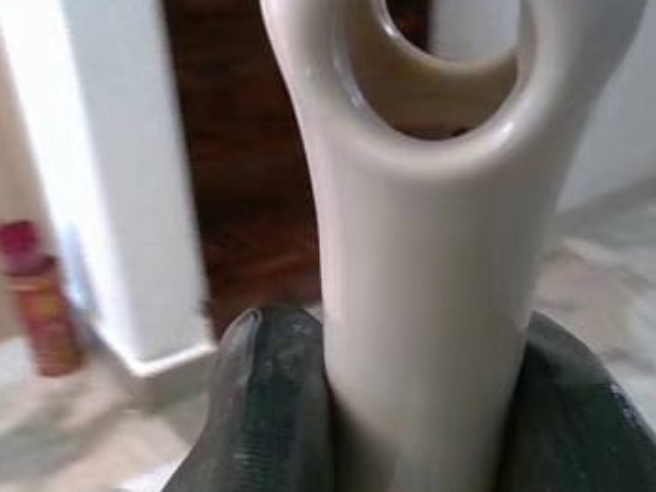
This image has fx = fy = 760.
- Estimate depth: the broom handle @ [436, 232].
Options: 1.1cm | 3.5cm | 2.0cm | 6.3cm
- 6.3cm
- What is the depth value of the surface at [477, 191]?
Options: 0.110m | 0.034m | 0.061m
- 0.061m
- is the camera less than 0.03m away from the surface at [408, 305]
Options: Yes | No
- No
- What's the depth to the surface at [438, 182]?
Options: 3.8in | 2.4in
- 2.4in
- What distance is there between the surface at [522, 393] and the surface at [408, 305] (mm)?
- 20mm.
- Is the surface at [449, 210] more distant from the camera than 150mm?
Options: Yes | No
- No
